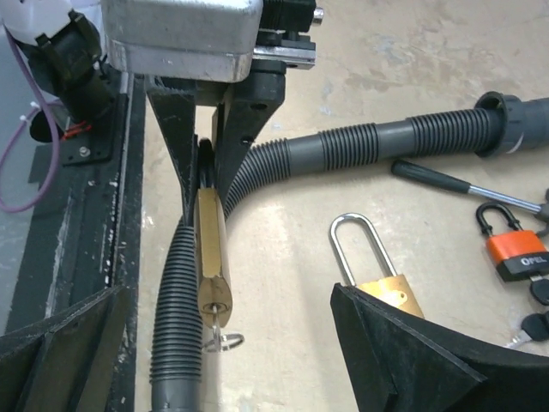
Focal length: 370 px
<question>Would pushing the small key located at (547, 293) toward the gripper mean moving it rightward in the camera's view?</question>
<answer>No.</answer>
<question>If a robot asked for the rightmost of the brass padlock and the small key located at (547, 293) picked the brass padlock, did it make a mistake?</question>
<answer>Yes.</answer>
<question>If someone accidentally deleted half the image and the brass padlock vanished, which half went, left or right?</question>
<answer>Right.</answer>
